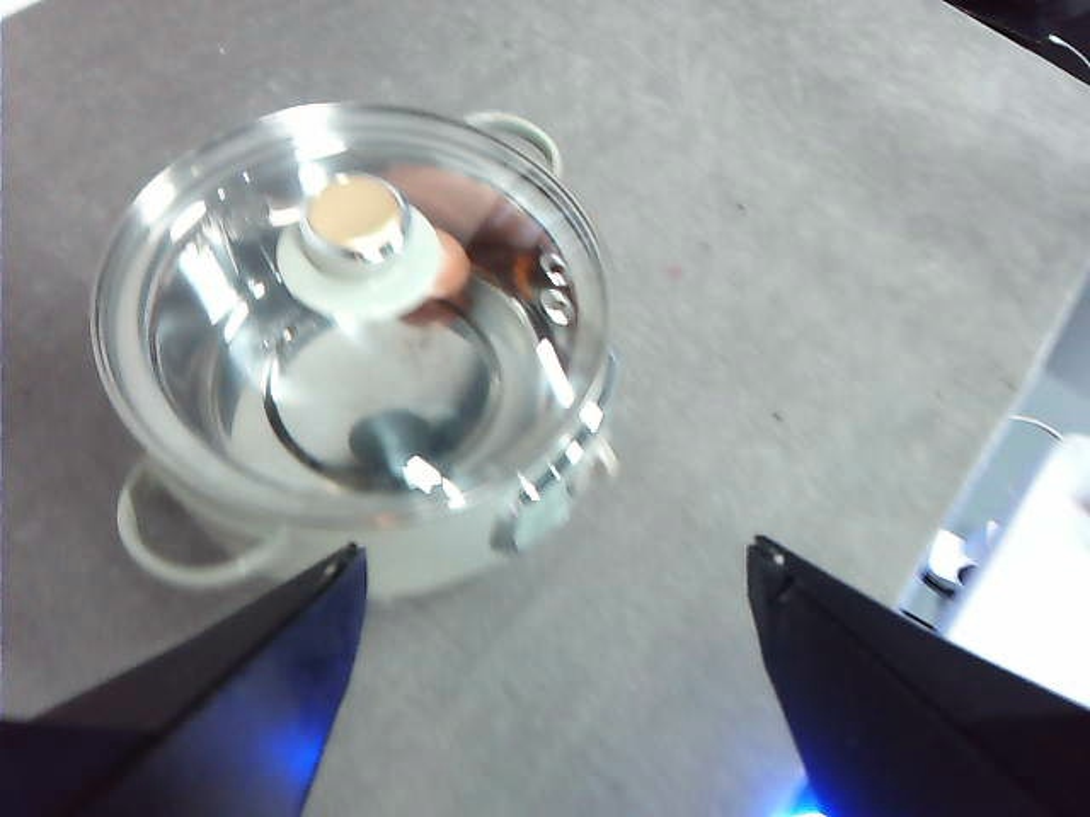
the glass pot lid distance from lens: 0.335 m
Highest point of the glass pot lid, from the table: 0.192 m
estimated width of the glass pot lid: 0.236 m
